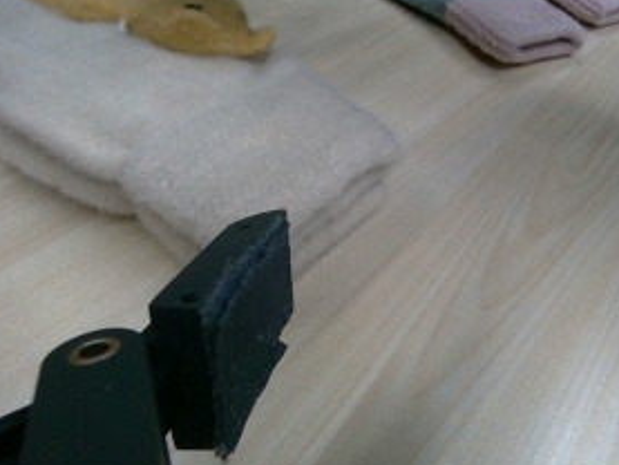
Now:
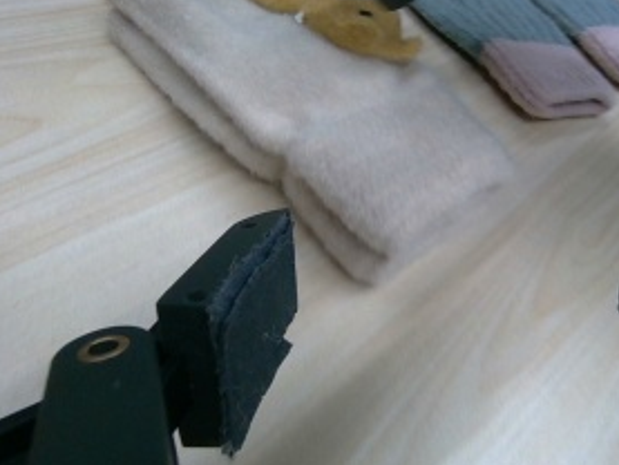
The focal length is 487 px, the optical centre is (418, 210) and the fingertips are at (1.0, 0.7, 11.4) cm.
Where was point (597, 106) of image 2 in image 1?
[568, 44]
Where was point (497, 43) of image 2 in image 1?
[458, 0]
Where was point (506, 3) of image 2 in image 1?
out of view
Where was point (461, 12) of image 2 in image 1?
out of view
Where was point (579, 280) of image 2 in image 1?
[570, 202]
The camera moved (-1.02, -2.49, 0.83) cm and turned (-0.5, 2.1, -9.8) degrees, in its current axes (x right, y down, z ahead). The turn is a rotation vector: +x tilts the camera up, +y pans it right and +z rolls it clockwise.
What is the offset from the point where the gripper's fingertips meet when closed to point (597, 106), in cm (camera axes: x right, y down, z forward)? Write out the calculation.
Same point in image 1: (568, 44)
Lens distortion: small
Without the rotation = (568, 44) rotated by (0.5, -2.1, 9.8) degrees = (575, 67)
Disparity in y = 67 - 106 = -39 px
Pixels from centre = 67 - 210 = -143 px
Depth = (focal length × move down - pixels from centre × move ahead) / disparity = (487 × (-2.49) - (-143) × 0.83) / (-39) = (-1212.63 - (-118.69)) / (-39) = -1093.94 / (-39) = 28.0 cm
Right of the camera = (x - centre x) × depth / focal length = (597 - 418) × 28.0 / 487 = 10.3 cm
Down from the camera = (y - centre y) × depth / focal length = (106 - 210) × 28.0 / 487 = -6.0 cm
Offset = (right, down, depth) - fingertips = (10.3, -6.0, 28.0) - (1.0, 0.7, 11.4) = (9.3, -6.7, 16.6) cm
If I closed now, would that point be between the fingertips? no
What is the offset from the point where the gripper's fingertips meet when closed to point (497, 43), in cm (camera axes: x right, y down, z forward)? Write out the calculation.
Same point in image 1: (458, 0)
Lens distortion: small
Without the rotation = (458, 0) rotated by (0.5, -2.1, 9.8) degrees = (476, 4)
Disparity in y = 4 - 43 = -39 px
Pixels from centre = 4 - 210 = -206 px
Depth = (focal length × move down - pixels from centre × move ahead) / disparity = (487 × (-2.49) - (-206) × 0.83) / (-39) = (-1212.63 - (-170.98)) / (-39) = -1041.65 / (-39) = 26.7 cm
Right of the camera = (x - centre x) × depth / focal length = (497 - 418) × 26.7 / 487 = 4.3 cm
Down from the camera = (y - centre y) × depth / focal length = (43 - 210) × 26.7 / 487 = -9.2 cm
Offset = (right, down, depth) - fingertips = (4.3, -9.2, 26.7) - (1.0, 0.7, 11.4) = (3.3, -9.9, 15.3) cm
If I closed now, would that point be between the fingertips? no
